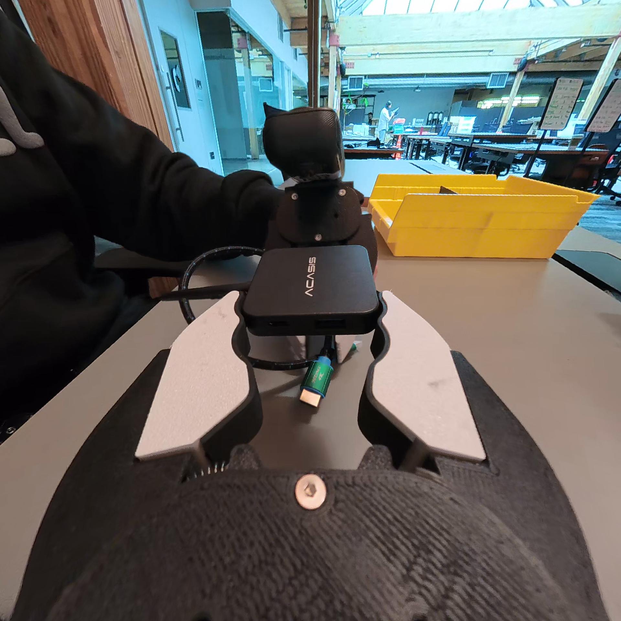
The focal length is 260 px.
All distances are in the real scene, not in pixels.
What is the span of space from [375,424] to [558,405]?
0.228 metres

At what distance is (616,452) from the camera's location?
177mm

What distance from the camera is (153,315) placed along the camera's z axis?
11.84 inches

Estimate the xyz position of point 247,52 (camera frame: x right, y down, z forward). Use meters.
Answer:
(-1.188, -4.842, 4.897)

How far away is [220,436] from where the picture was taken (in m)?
0.065

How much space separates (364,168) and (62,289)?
130.6cm

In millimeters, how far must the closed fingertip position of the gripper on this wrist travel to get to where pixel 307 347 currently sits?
84

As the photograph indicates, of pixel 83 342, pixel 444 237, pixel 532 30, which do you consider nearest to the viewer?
pixel 83 342

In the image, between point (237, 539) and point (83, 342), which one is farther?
point (83, 342)

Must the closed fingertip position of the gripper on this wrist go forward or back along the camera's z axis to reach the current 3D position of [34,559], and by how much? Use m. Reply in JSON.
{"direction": "back", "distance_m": 0.100}

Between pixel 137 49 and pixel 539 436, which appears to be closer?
pixel 539 436

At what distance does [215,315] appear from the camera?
0.349 ft

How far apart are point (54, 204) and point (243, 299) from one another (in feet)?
1.066

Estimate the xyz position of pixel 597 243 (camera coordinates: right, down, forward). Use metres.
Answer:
(0.557, -0.130, 0.506)

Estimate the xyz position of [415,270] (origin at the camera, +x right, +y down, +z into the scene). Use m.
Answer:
(0.163, -0.062, 0.404)

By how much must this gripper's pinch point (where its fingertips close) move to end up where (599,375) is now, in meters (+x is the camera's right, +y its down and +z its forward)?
(0.257, 0.066, 0.088)

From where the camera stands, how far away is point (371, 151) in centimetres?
259.6

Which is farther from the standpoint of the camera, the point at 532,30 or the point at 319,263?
the point at 532,30

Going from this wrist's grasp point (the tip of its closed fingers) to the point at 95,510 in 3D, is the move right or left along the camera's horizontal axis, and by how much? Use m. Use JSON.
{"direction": "left", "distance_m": 0.042}

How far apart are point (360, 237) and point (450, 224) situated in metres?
0.267

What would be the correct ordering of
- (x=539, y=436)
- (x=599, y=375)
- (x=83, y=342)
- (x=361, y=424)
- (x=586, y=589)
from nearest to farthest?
(x=586, y=589) → (x=361, y=424) → (x=539, y=436) → (x=599, y=375) → (x=83, y=342)

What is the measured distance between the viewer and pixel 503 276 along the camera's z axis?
38.7cm

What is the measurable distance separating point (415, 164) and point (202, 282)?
1.532 metres

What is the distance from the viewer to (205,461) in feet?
0.208

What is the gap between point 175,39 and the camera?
12.014ft

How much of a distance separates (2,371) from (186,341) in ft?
0.841

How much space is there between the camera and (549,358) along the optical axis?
0.249 metres
